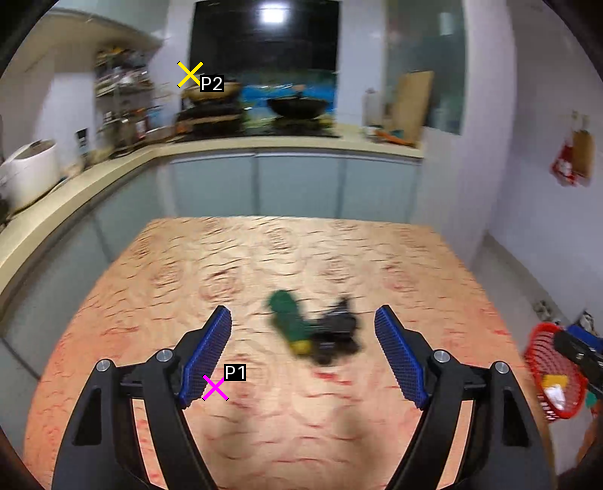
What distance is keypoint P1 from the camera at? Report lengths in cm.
About 18.5 centimeters from the camera.
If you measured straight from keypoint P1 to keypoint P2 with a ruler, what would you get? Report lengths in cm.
Estimated: 152.7 centimeters.
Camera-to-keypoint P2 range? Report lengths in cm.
It's about 97.0 centimeters away.
